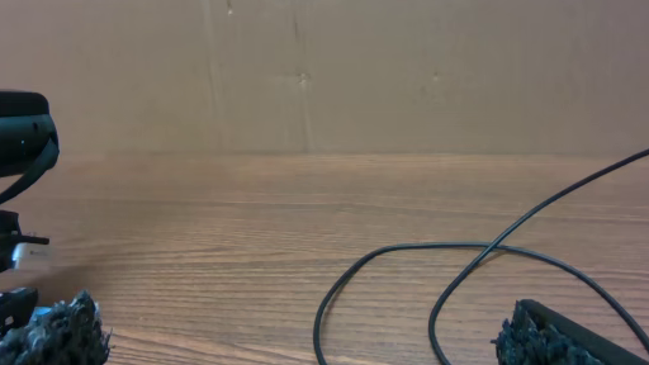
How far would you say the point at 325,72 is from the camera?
599 mm

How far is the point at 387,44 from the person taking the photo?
565mm

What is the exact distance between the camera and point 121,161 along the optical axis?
2.271 feet

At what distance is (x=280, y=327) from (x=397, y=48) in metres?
0.40

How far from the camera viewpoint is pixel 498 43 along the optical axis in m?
0.54

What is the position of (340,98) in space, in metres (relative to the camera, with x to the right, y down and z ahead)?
(0.023, -0.126, 0.610)

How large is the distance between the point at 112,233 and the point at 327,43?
37.9 cm

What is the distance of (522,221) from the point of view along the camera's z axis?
0.43m

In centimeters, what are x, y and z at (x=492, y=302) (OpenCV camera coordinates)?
(13.9, 9.9, 34.7)

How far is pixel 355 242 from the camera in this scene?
17.19 inches

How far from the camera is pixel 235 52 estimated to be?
24.07 inches

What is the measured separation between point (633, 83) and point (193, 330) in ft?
1.93

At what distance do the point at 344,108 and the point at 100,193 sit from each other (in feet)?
1.24

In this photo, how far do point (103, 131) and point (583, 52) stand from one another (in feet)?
2.47

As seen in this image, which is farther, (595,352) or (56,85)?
(56,85)

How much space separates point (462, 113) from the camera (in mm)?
584

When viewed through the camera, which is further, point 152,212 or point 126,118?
point 126,118

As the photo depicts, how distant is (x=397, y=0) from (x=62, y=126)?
62.4cm

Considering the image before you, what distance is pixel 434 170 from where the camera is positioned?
1.871 ft

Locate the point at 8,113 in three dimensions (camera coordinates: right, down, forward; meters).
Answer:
(-0.236, -0.052, 0.296)

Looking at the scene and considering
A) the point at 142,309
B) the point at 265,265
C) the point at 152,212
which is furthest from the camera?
the point at 152,212

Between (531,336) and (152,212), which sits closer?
(531,336)

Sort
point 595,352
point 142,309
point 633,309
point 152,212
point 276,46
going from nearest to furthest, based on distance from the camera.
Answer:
point 595,352
point 633,309
point 142,309
point 152,212
point 276,46
